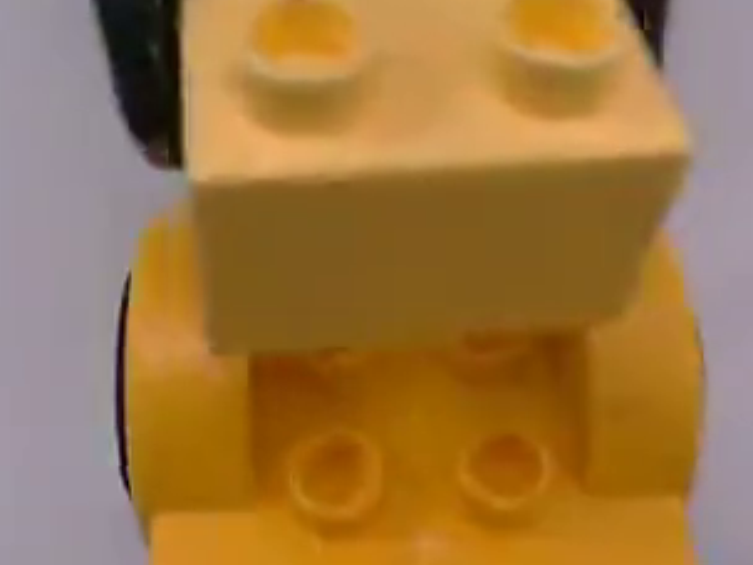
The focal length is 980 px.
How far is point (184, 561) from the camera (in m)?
0.083
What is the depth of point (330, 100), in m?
0.061
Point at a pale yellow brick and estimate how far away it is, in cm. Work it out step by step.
Pixel: (414, 102)
Endpoints: (180, 113), (665, 85)
Span in the image = sqrt((665 - 180)^2 + (113 - 85)^2) = 486 px
Actual span ≈ 3.2 cm
Distance = focal length * actual span / span in the image = 980 * 3.2 / 486 = 6.5 cm
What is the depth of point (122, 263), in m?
0.139
